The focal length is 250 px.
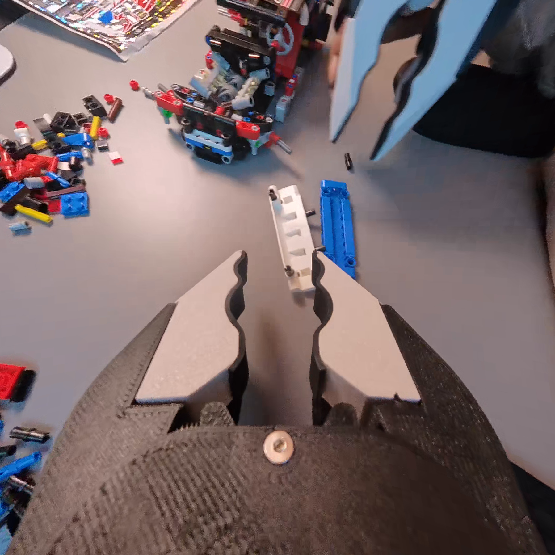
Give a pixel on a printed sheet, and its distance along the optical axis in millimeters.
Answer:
(112,9), 261 millimeters

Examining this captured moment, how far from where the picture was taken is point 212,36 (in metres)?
0.195

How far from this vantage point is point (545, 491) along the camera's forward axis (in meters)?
0.135

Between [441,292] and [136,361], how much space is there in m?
0.209

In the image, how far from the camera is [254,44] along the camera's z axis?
199 millimetres

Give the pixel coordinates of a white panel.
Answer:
(294,237)

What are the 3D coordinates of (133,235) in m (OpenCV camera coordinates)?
(-0.103, -0.030, 0.179)

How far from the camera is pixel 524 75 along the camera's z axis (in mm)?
288

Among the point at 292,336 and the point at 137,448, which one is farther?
the point at 292,336

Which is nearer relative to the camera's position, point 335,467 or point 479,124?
point 335,467

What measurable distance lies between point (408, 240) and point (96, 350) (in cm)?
23.9

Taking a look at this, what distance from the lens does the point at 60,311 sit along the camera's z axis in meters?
0.154

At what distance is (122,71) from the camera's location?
9.51 inches

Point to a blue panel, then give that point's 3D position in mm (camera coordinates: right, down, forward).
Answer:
(337, 224), at (49, -43, 203)

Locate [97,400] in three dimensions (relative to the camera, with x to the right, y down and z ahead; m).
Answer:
(-0.045, 0.031, 0.062)

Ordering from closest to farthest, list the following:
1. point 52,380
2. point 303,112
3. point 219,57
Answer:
point 52,380, point 219,57, point 303,112

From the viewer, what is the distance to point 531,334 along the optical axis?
0.622ft

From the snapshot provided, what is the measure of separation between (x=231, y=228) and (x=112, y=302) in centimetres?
9.4

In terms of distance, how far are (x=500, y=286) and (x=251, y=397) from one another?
0.217 m

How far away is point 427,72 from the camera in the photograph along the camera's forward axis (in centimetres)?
15.6

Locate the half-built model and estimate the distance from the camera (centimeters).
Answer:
(231, 109), 20.3 centimeters
